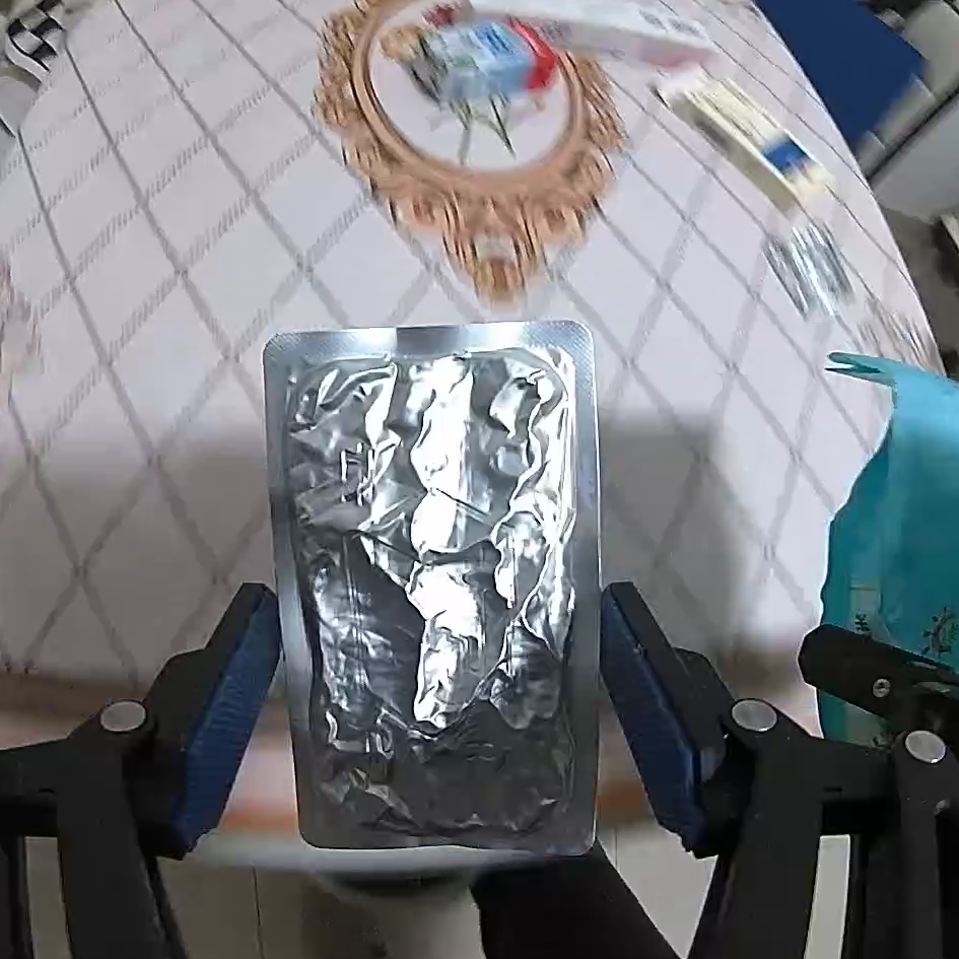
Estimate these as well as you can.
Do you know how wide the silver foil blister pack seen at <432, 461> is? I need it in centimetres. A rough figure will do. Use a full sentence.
A grasp on the silver foil blister pack seen at <432, 461> requires a jaw opening of about 6 cm.

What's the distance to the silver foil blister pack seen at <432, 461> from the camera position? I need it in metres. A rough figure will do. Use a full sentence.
Relative to the camera, the silver foil blister pack seen at <432, 461> sits at a depth of 0.12 m.

